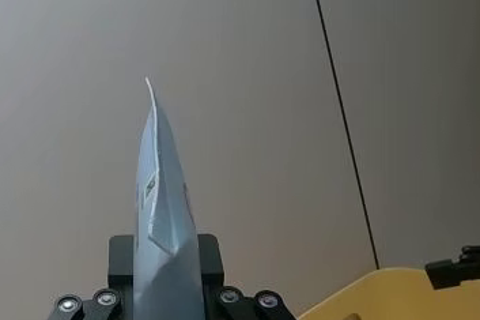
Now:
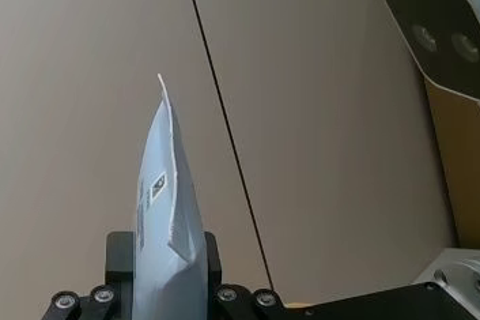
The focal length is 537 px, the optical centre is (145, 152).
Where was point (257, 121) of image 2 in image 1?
[369, 89]
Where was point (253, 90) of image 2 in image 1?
[366, 58]
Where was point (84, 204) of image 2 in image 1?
[206, 158]
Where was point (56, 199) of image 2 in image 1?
[181, 151]
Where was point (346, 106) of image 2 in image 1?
[460, 79]
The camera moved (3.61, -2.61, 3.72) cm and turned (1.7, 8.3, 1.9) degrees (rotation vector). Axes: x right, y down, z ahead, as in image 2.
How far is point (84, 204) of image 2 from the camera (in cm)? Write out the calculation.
In image 1: (206, 158)
Lens distortion: small
Without the rotation = (206, 158) rotated by (-1.7, -8.3, -1.9) degrees = (128, 173)
Parallax in x = 128 - 84 = 44 px
Pixels from centre = 128 - 145 = -17 px
Depth = (focal length * move right - pixels from centre * move ahead) / parallax = (537 * 3.61 - (-17) * 3.72) / 44 = (1938.57 - (-63.24)) / 44 = 2001.81 / 44 = 45.5 cm
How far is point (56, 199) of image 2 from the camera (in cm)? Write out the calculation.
In image 1: (181, 151)
Lens distortion: small
Without the rotation = (181, 151) rotated by (-1.7, -8.3, -1.9) degrees = (103, 167)
Parallax in x = 103 - 56 = 47 px
Pixels from centre = 103 - 145 = -42 px
Depth = (focal length * move right - pixels from centre * move ahead) / parallax = (537 * 3.61 - (-42) * 3.72) / 47 = (1938.57 - (-156.24)) / 47 = 2094.81 / 47 = 44.6 cm
